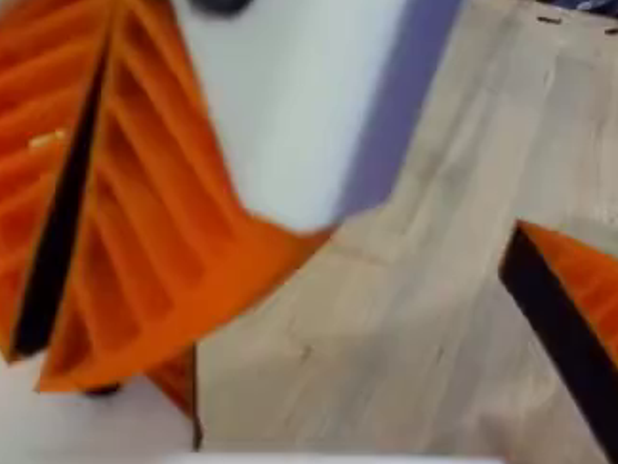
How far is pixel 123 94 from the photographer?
0.118 meters

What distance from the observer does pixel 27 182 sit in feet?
0.440

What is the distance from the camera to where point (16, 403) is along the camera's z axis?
0.130m

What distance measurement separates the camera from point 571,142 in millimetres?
638

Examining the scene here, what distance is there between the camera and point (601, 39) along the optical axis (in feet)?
2.830

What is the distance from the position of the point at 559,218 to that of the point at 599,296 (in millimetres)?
403

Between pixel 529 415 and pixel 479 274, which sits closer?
pixel 529 415

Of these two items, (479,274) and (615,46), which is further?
(615,46)

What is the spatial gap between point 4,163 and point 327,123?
7.4cm

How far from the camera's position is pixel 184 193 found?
117 millimetres

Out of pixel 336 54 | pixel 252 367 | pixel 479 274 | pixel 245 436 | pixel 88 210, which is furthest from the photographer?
pixel 479 274

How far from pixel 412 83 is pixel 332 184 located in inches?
0.76

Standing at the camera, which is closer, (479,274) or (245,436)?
(245,436)

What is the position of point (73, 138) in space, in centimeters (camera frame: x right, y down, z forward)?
(-4.3, -1.7, 12.3)

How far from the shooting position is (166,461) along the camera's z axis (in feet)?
0.282

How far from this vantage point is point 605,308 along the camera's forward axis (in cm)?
15.3

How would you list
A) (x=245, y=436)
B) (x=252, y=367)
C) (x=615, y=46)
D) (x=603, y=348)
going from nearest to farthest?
(x=603, y=348)
(x=245, y=436)
(x=252, y=367)
(x=615, y=46)

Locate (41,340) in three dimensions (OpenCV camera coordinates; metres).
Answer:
(-0.057, 0.023, 0.141)

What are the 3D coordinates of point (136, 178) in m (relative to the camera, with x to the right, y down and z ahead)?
(-0.031, -0.010, 0.122)

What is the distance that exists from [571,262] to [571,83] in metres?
0.635

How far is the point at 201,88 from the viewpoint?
105 millimetres

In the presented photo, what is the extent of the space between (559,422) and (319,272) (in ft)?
0.496
